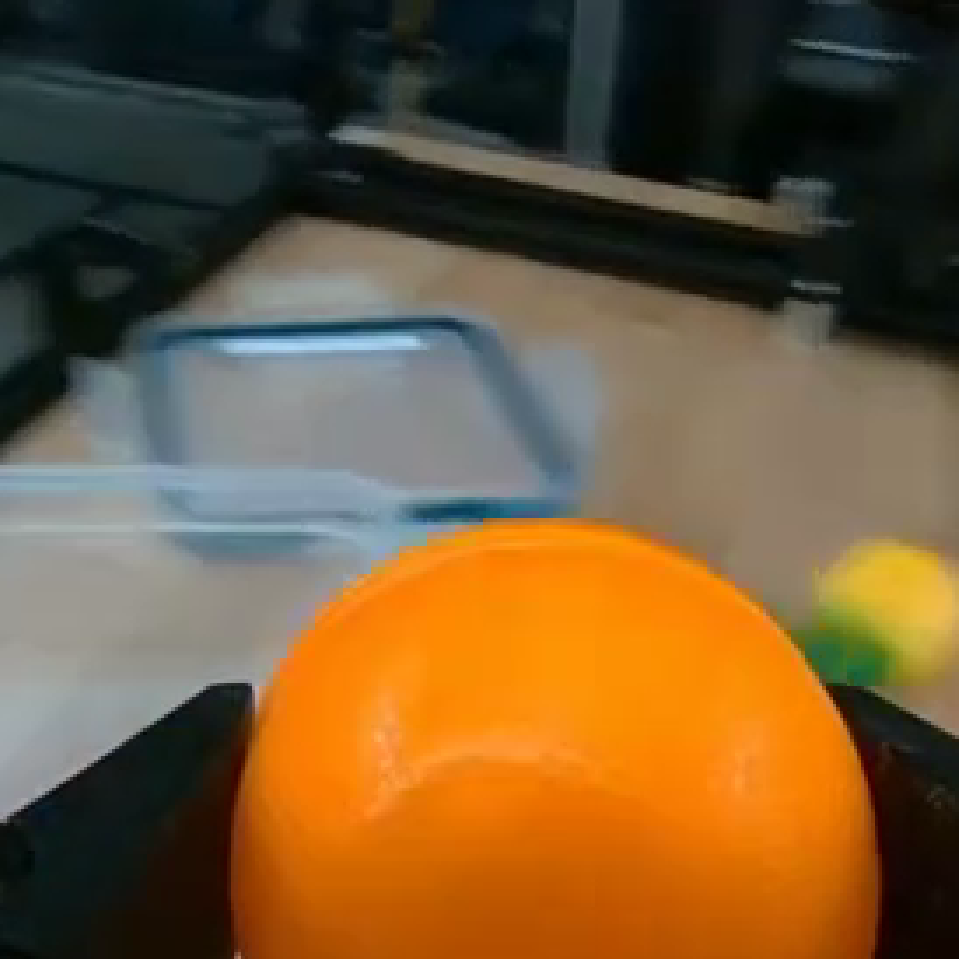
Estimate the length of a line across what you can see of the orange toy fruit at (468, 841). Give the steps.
True span ≈ 4.8 cm
Endpoints: (236, 841), (873, 841)
Span in pixels = 873 - 236 = 637 px
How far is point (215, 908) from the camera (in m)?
0.09
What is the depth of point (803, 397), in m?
0.56
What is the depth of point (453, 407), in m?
0.51
